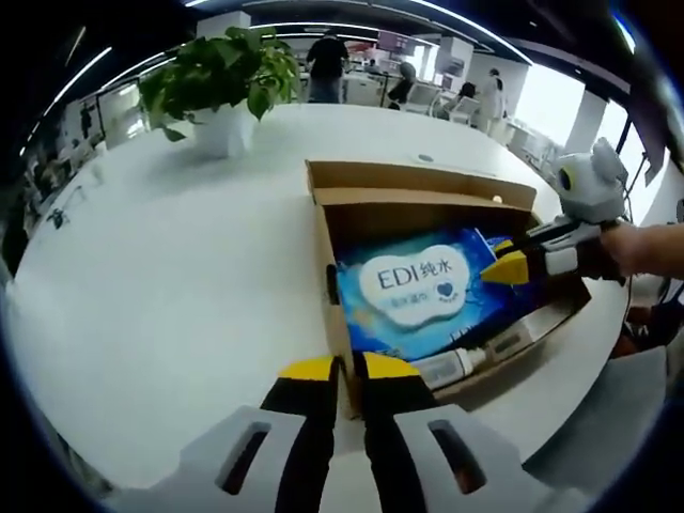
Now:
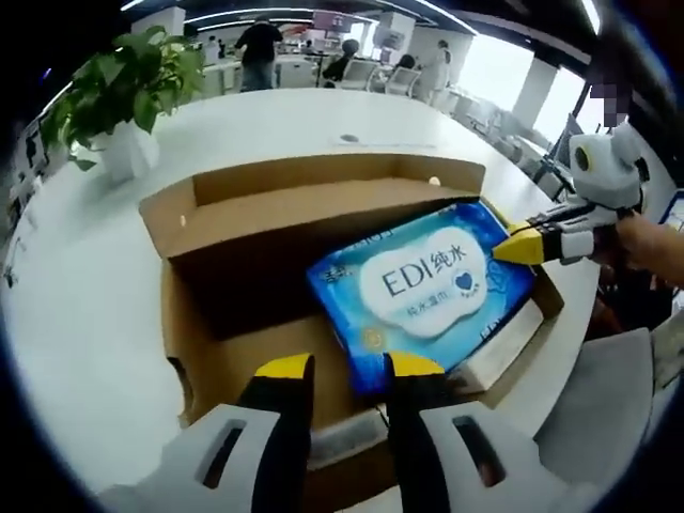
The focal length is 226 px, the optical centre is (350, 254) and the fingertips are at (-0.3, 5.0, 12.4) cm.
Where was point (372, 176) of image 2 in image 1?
[444, 190]
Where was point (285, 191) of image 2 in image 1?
[375, 189]
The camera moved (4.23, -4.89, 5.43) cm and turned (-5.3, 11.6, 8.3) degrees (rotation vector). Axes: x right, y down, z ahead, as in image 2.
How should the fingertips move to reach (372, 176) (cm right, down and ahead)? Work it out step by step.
Match in image 1: (444, 190)
Lens distortion: too large to triangulate
Estimated depth ≈ 32.0 cm
Right of the camera ≈ 3.3 cm
Down from the camera ≈ -11.5 cm
Offset = (right, down, depth) - fingertips = (3.3, -11.5, 32.0) - (-0.3, 5.0, 12.4) = (3.6, -16.5, 19.6) cm
Is that point where the fingertips would close? no
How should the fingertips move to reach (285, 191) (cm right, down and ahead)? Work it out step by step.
Match in image 1: (375, 189)
Lens distortion: too large to triangulate
Estimated depth ≈ 25.0 cm
Right of the camera ≈ -7.5 cm
Down from the camera ≈ -7.4 cm
Offset = (right, down, depth) - fingertips = (-7.5, -7.4, 25.0) - (-0.3, 5.0, 12.4) = (-7.2, -12.4, 12.6) cm
Is that point where the fingertips would close? no
